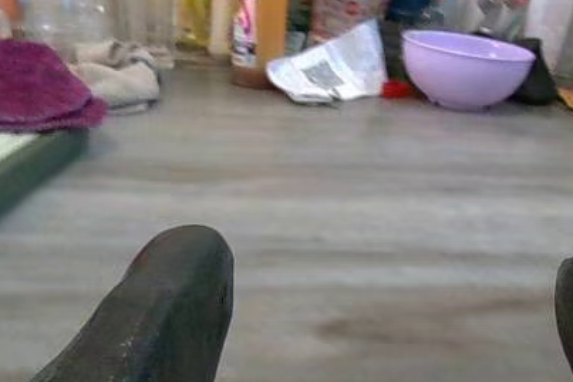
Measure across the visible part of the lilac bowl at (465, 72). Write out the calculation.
Physical size ≈ 12.3 cm
Opposite edges: (404, 62), (522, 82)
Size in pixels = sqrt((522 - 404)^2 + (82 - 62)^2) = 120 px
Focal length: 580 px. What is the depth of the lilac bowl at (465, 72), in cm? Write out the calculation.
Depth = focal length * physical size / size in pixels = 580 * 12.3 / 120 = 59.5 cm
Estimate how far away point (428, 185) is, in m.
0.402
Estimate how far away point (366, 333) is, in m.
0.244
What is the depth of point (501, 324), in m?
0.262
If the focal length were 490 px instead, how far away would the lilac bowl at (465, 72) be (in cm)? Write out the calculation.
Depth = focal length * physical size / size in pixels = 490 * 12.3 / 120 = 50.2 cm
